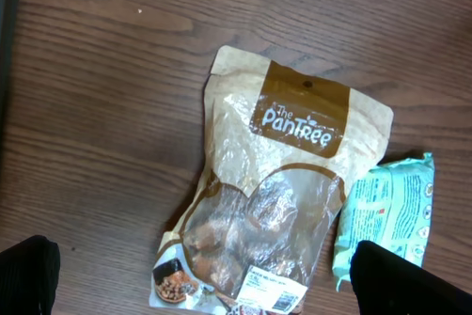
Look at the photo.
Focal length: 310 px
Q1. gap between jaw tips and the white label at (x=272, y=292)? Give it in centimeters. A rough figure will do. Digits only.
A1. 19

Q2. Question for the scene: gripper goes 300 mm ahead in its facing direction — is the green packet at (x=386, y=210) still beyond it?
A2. no

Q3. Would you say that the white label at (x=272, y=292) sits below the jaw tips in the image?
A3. yes

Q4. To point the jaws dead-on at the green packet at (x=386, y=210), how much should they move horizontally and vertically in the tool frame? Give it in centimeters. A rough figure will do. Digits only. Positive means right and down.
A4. [+16, +9]

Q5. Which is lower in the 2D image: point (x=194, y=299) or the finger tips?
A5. point (x=194, y=299)

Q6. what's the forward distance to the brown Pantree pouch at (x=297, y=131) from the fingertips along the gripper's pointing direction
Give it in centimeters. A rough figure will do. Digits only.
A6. 15

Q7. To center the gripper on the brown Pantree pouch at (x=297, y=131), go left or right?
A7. right

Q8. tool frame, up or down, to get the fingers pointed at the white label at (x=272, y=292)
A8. down

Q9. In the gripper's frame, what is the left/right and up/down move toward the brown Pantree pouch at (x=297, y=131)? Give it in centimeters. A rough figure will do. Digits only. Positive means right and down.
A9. [+7, +2]

